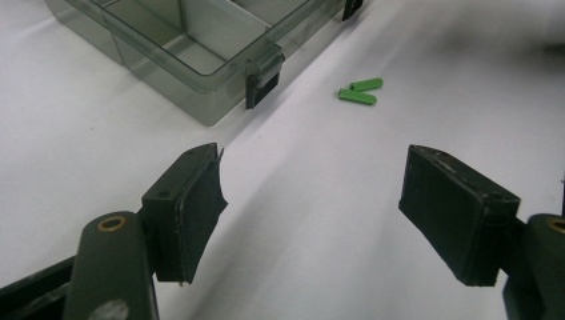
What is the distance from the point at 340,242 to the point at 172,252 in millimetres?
99

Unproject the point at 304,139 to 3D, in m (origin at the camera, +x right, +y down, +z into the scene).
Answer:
(0.013, -0.012, 0.168)

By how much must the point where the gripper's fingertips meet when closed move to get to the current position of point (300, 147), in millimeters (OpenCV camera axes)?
(0, -9, 53)

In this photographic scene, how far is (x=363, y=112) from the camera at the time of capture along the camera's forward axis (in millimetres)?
186

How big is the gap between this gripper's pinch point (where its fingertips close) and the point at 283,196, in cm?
4.2

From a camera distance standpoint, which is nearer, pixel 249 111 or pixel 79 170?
pixel 79 170

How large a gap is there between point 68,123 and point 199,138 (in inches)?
2.59

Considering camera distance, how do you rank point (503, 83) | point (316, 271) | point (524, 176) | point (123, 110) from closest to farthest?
point (316, 271)
point (123, 110)
point (524, 176)
point (503, 83)

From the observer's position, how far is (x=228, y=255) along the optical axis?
5.17 inches

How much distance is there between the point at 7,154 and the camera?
13.5cm

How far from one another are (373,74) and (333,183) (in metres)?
0.095

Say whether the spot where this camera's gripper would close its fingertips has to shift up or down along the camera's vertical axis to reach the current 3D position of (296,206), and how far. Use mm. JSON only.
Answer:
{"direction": "down", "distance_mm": 21}

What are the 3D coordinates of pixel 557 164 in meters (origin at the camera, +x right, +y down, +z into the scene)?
(0.186, 0.003, 0.195)

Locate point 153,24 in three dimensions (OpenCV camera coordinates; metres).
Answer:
(-0.080, -0.085, 0.180)

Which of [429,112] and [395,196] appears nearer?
[395,196]

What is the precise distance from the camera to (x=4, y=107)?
14.5 centimetres

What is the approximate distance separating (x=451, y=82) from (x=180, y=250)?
22.7 centimetres

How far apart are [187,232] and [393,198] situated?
127mm

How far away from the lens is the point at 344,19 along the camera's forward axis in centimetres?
22.1

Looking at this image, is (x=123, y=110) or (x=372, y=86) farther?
(x=372, y=86)

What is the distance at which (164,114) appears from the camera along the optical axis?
6.29 inches

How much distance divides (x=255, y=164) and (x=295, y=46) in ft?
0.284

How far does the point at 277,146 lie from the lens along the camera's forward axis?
0.535ft

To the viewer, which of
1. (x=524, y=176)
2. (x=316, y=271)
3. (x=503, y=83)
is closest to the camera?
(x=316, y=271)

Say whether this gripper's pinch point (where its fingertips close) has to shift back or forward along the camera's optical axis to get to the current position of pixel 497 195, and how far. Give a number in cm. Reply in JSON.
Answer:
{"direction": "back", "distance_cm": 5.7}

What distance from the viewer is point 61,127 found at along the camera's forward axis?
14.6 cm

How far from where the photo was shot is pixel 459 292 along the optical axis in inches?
5.60
